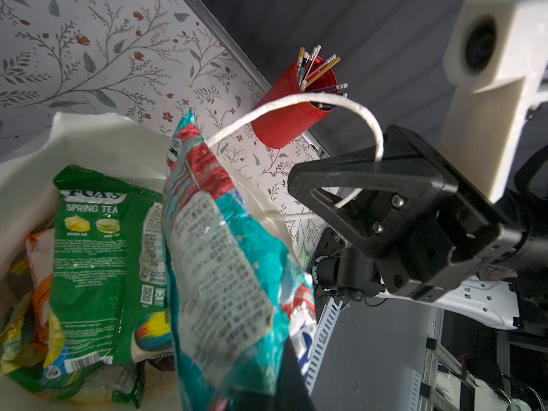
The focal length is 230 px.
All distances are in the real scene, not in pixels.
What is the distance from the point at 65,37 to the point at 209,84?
21.5 centimetres

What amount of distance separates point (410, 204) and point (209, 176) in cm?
11.2

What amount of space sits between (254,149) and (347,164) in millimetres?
374

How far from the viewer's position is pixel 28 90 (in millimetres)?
307

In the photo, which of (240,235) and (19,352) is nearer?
(240,235)

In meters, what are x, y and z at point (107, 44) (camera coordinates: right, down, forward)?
(-0.268, -0.243, 0.370)

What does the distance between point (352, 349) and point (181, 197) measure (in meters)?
0.59

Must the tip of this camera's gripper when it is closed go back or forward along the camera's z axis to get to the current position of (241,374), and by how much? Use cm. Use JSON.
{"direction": "back", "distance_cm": 3.3}

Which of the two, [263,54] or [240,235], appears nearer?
[240,235]

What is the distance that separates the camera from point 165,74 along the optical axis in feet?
1.35

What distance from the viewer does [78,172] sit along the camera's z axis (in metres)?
0.18

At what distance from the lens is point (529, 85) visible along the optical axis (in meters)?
0.10

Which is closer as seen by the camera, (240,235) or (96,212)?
(240,235)

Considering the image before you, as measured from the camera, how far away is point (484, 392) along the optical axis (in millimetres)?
759

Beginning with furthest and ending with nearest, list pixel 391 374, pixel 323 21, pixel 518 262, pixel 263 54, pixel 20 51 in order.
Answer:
pixel 391 374
pixel 263 54
pixel 323 21
pixel 20 51
pixel 518 262

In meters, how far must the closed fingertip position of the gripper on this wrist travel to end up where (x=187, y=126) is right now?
0.10

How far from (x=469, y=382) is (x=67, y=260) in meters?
1.11

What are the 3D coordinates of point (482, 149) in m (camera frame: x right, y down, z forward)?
(0.107, -0.027, 0.119)

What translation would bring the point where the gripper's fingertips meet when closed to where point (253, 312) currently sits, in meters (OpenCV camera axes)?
(-0.005, -0.023, -0.029)

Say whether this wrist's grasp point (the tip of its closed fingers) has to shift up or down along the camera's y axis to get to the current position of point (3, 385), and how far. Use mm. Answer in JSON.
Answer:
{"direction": "down", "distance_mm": 73}

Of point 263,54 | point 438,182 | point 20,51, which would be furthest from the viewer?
point 263,54

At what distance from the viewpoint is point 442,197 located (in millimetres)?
128

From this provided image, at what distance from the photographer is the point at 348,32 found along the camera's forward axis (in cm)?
44.0

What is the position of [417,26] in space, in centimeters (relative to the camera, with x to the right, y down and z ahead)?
(24.0, -28.0, 38.6)

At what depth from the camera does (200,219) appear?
0.08m

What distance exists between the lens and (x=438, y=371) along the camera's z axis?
0.71 m

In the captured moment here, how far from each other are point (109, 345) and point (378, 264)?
21.1cm
